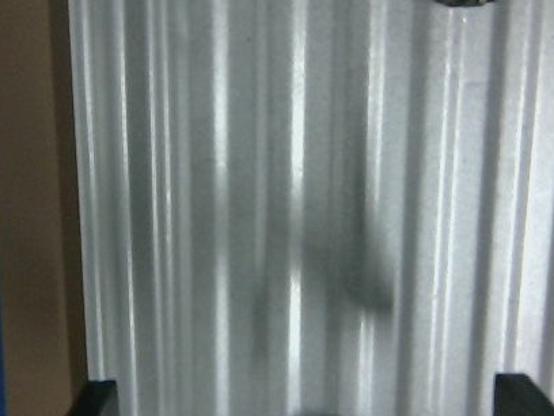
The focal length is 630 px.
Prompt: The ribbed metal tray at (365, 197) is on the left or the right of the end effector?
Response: right

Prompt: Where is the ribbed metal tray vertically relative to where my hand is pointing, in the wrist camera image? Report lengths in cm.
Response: up by 4.8

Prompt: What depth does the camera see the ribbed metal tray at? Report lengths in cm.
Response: 16.8

